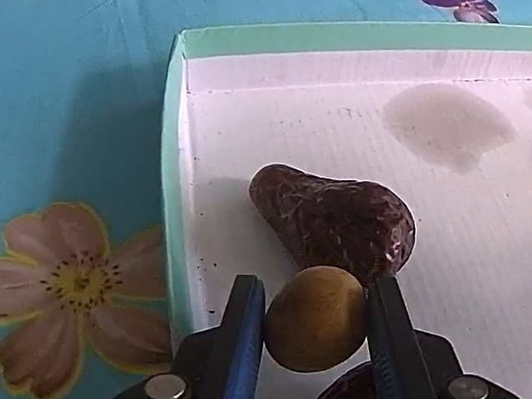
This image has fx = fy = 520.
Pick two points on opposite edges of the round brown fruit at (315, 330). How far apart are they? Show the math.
Actual size ≈ 2.5 cm
Opposite edges: (315, 266), (315, 372)
Size in pixels = 372 − 266 = 106 px
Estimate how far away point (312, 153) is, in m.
0.193
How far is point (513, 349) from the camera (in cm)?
14.9
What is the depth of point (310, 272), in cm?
11.8
